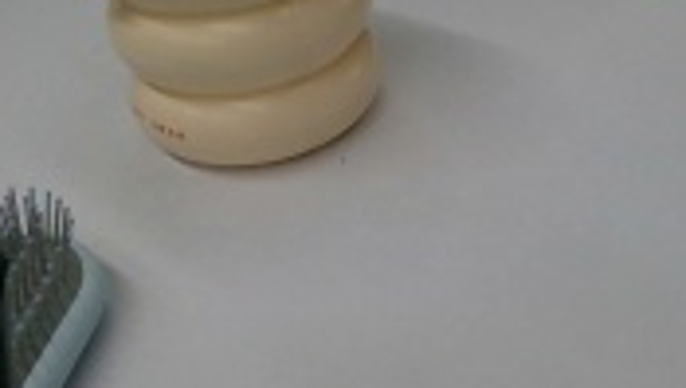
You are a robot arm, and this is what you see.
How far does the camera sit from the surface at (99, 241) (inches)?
12.2 inches
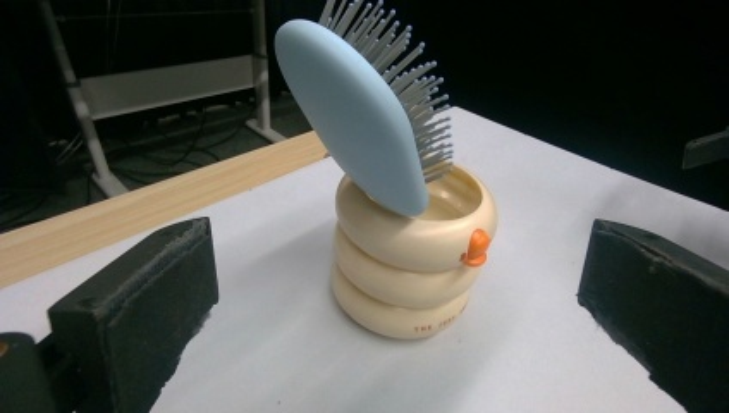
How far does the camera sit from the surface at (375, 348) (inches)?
9.8 inches
